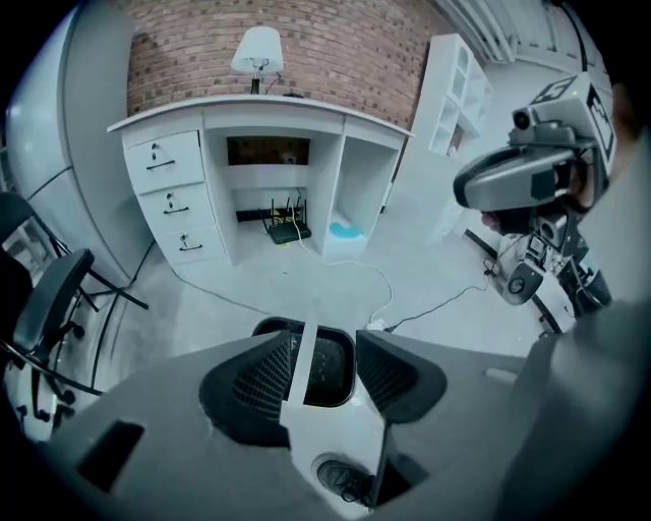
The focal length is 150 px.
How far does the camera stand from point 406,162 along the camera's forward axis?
1.216 meters

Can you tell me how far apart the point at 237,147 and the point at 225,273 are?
0.806 meters

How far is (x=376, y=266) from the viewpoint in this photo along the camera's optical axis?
3.119ft

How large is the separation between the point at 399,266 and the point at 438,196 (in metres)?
0.682

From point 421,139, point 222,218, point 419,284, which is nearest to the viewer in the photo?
point 222,218

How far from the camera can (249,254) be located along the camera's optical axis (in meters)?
0.867

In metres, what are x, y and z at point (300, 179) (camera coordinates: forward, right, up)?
(0.989, -0.169, 0.531)

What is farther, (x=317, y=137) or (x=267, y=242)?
(x=267, y=242)

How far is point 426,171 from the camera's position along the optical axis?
41.79 inches

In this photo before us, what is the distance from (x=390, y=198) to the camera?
4.953ft

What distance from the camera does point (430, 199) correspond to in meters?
1.098

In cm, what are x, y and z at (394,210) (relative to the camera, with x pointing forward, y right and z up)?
(149.3, 72.2, 48.6)

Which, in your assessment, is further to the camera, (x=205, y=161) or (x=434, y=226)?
(x=434, y=226)

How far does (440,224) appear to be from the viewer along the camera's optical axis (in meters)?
1.142

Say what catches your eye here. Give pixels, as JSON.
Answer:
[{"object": "container", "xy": [332, 383]}]

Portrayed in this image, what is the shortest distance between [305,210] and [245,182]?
0.458 m

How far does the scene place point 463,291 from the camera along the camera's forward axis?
887 mm

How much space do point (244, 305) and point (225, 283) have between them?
0.179 m
